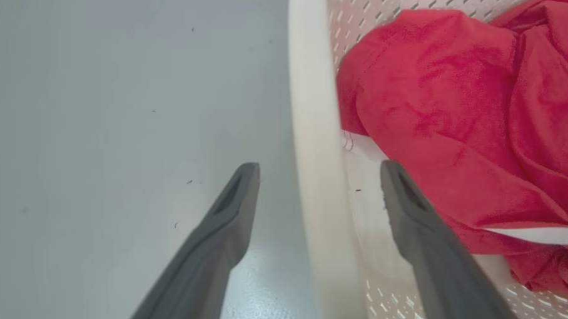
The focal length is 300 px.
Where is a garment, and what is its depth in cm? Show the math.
Pixel: (544, 113)
Edges: (532, 0), (532, 288)
Apparent size = 288 - 0 = 288 px
Real size ≈ 18.7 cm
Depth = focal length × real size / apparent size = 300 × 18.7 / 288 = 19.5 cm
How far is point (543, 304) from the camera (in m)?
0.179
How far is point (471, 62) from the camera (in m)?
0.204
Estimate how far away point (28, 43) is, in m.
0.236
